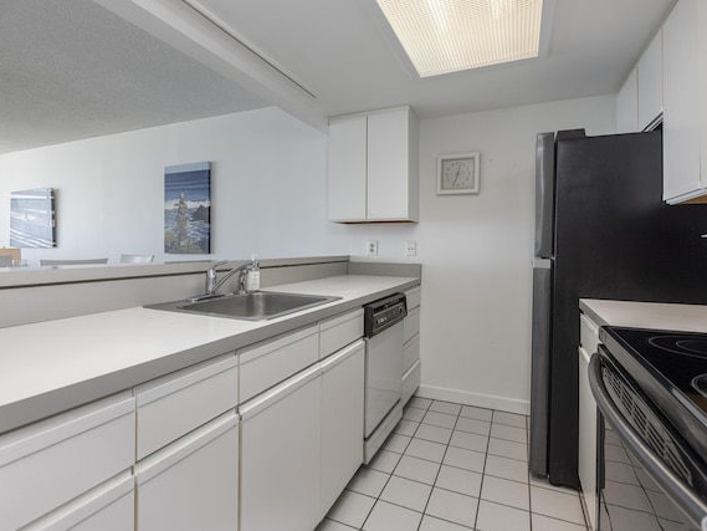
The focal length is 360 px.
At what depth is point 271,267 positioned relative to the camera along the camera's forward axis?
6.66 feet

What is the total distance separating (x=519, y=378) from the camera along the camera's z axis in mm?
2497

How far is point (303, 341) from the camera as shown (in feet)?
4.00

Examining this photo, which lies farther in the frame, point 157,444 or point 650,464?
point 157,444

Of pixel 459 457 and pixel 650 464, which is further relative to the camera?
pixel 459 457

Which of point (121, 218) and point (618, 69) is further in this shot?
point (121, 218)

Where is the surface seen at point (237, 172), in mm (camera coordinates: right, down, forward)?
(-1023, -822, 3182)

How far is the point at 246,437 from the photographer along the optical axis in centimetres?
96

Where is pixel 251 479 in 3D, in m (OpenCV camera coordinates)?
(-0.28, 0.58, 0.98)

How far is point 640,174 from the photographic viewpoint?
5.12 ft

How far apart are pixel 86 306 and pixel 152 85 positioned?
2124 millimetres

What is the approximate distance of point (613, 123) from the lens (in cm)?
228

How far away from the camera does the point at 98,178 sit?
12.8 ft

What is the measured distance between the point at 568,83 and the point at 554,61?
1.06 feet

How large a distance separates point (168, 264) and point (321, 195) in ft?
5.25

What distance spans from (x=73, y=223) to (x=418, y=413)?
425 cm

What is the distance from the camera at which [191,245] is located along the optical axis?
333 cm

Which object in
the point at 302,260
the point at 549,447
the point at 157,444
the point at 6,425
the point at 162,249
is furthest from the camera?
the point at 162,249

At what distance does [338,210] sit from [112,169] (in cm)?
278

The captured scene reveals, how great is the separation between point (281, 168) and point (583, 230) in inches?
88.1

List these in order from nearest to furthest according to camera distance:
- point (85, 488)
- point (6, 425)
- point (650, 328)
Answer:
point (6, 425) → point (85, 488) → point (650, 328)

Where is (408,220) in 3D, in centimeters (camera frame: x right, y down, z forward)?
(37, -31, 254)

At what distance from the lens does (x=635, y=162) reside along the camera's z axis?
1.57 meters
